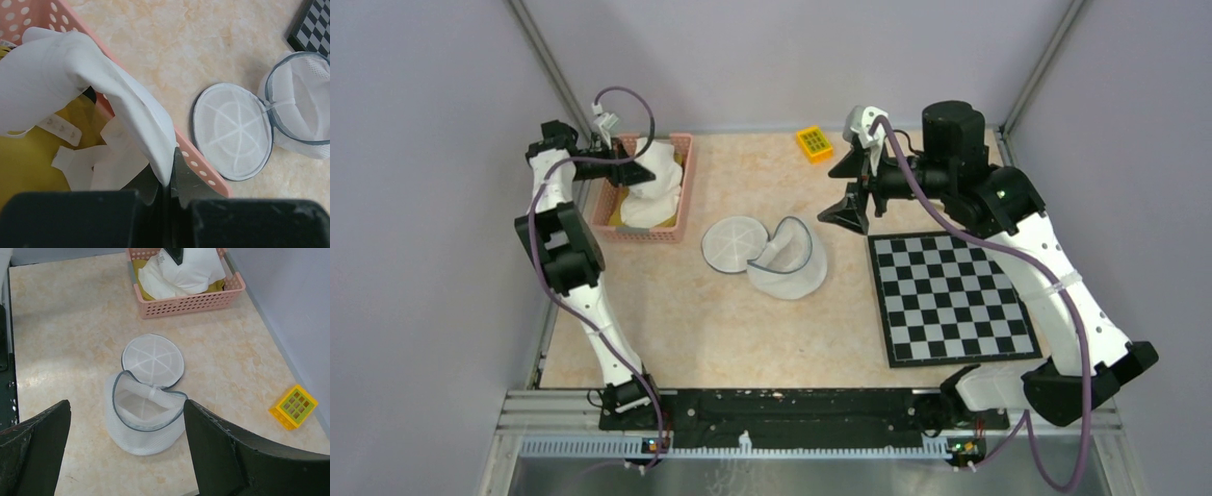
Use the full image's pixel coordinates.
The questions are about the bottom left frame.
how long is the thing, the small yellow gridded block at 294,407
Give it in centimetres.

approximately 10.2 cm

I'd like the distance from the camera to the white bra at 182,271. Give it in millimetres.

approximately 544 mm

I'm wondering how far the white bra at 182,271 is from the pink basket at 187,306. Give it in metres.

approximately 0.098 m

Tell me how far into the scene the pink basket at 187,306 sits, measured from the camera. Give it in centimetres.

approximately 61.3 cm

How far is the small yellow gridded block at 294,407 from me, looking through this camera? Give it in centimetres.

approximately 52.7 cm

